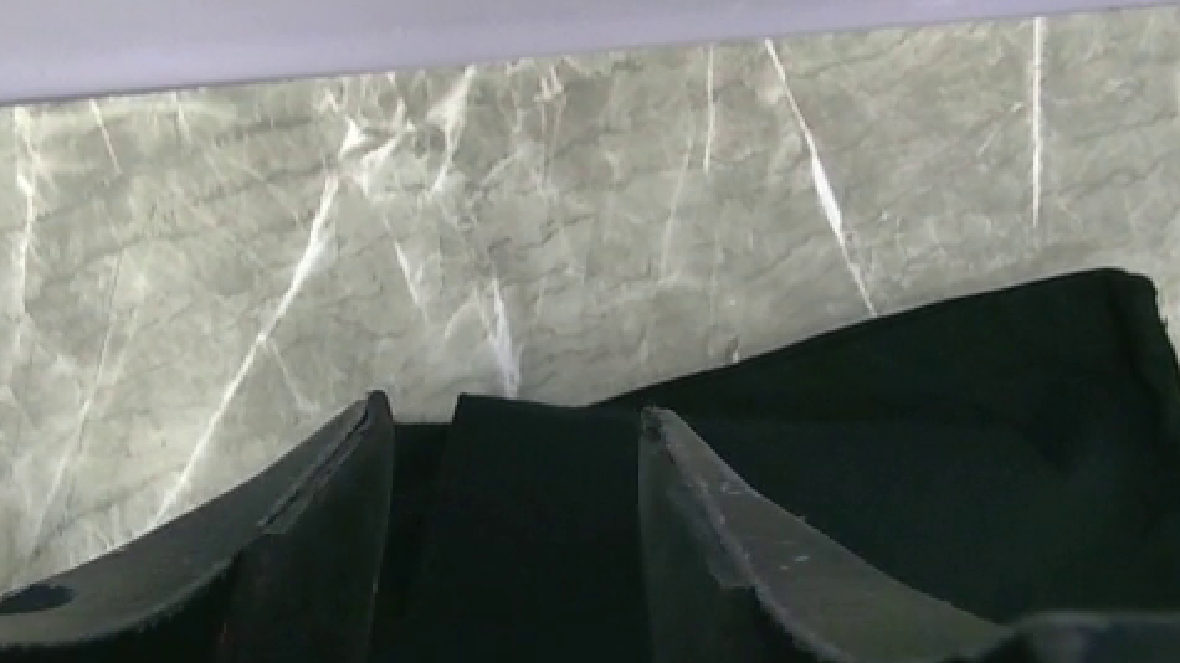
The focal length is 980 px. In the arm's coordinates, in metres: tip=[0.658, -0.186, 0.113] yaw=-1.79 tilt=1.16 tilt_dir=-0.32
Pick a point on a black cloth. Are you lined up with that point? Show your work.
Black cloth: pixel (955, 430)
Where the gripper would land if lowered straight down: (450, 477)
Offset right in the picture ~ 0.131 m
Offset up in the picture ~ 0.016 m
Picture right, in the arm's axes = (cos(yaw), sin(yaw)) = (cos(-1.79), sin(-1.79)) = (-0.217, -0.976)
Picture up, in the arm's axes = (-sin(yaw), cos(yaw)) = (0.976, -0.217)
Move = offset right * picture right + offset up * picture up = 0.131 * (-0.217, -0.976) + 0.016 * (0.976, -0.217) = (-0.013, -0.131) m
Target = tip + move = (0.658, -0.186) + (-0.013, -0.131) = (0.645, -0.317) m
Distance to move = sqrt((-0.013)**2 + (-0.131)**2) = 0.132 m
Lined up (within 0.02 m)? 0.132 >= 0.02, so no
